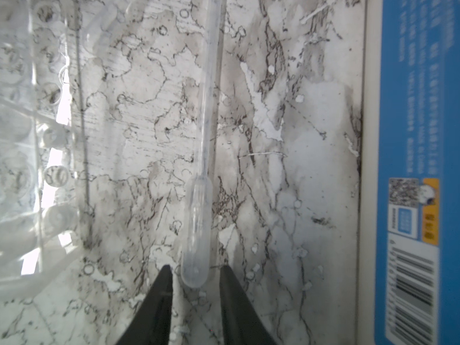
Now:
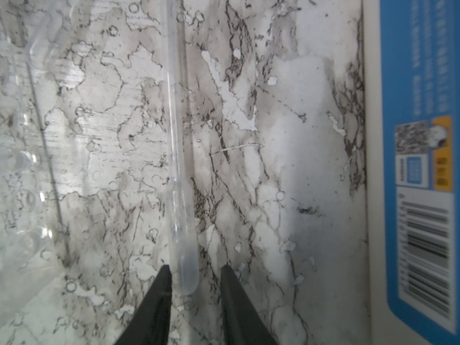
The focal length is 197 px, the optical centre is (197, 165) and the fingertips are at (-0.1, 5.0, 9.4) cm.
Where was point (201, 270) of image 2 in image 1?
[217, 267]
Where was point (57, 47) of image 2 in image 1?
[109, 36]
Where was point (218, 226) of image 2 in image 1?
[238, 225]
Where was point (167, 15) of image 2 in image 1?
[213, 24]
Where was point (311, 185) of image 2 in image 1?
[325, 198]
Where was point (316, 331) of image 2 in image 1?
[318, 338]
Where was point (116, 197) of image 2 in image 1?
[145, 185]
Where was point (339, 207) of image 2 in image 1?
[348, 221]
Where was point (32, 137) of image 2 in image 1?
[72, 116]
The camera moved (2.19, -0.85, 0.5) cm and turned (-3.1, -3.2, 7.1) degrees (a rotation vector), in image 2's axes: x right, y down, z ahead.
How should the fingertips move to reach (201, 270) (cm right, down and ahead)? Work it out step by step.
Same point in image 1: (217, 267)
Lens distortion: small
Without the rotation = (217, 267) rotated by (3.1, 3.2, -7.1) degrees = (239, 251)
Shift in x = 239 - 201 = 38 px
Pixels from centre = 239 - 197 = 42 px
Depth = (focal length * move right - pixels from centre * move ahead) / shift = (197 * 2.19 - 42 * 0.5) / 38 = (431.43 - 21) / 38 = 410.43 / 38 = 10.8 cm
Right of the camera ≈ 0.3 cm
Down from the camera ≈ 5.4 cm
From the fingertips = (right, down, depth) - fingertips = (0.3, 5.4, 10.8) - (-0.1, 5.0, 9.4) = (0.4, 0.4, 1.4) cm
Between the fingers? maybe
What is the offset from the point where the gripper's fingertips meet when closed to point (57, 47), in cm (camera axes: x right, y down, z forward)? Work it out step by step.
Same point in image 1: (109, 36)
Lens distortion: small
Without the rotation = (109, 36) rotated by (3.1, 3.2, -7.1) degrees = (103, 35)
Shift in x = 103 - 57 = 46 px
Pixels from centre = 103 - 197 = -94 px
Depth = (focal length * move right - pixels from centre * move ahead) / shift = (197 * 2.19 - (-94) * 0.5) / 46 = (431.43 - (-47)) / 46 = 478.43 / 46 = 10.4 cm
Right of the camera ≈ -7.4 cm
Down from the camera ≈ -5.8 cm
From the fingertips = (right, down, depth) - fingertips = (-7.4, -5.8, 10.4) - (-0.1, 5.0, 9.4) = (-7.3, -10.8, 1.0) cm
Between the fingers? no
